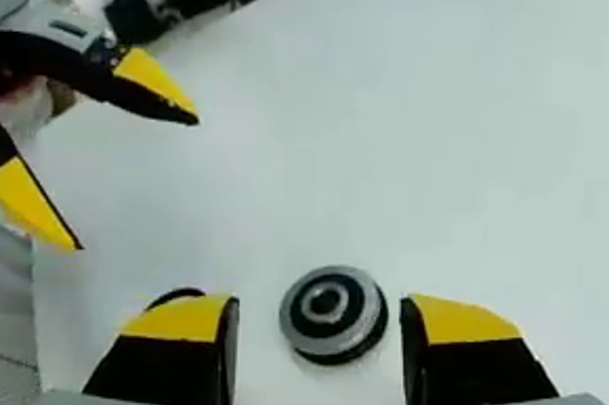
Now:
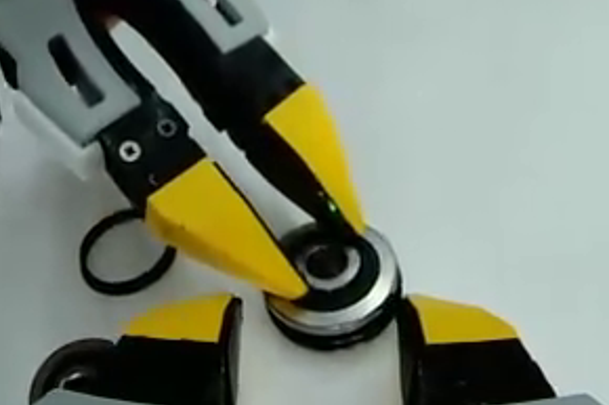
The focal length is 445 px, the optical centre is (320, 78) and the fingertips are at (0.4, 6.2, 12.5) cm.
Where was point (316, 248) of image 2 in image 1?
[315, 292]
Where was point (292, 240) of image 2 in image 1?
[297, 289]
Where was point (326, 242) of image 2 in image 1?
[322, 286]
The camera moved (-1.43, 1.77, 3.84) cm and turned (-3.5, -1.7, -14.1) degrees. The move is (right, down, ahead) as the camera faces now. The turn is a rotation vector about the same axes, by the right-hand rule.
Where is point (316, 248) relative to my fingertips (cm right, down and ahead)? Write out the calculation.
Same point in image 1: (315, 292)
Lens distortion: too large to triangulate
Estimated depth ≈ 13.1 cm
Right of the camera ≈ -0.1 cm
Down from the camera ≈ 5.3 cm
From the fingertips = (right, down, depth) − fingertips = (-0.1, 5.3, 13.1) − (0.4, 6.2, 12.5) = (-0.5, -0.9, 0.6) cm
Between the fingers? maybe
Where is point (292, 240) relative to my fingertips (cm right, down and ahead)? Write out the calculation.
Same point in image 1: (297, 289)
Lens distortion: too large to triangulate
Estimated depth ≈ 13.6 cm
Right of the camera ≈ -0.9 cm
Down from the camera ≈ 5.2 cm
From the fingertips = (right, down, depth) − fingertips = (-0.9, 5.2, 13.6) − (0.4, 6.2, 12.5) = (-1.3, -1.0, 1.1) cm
Between the fingers? maybe
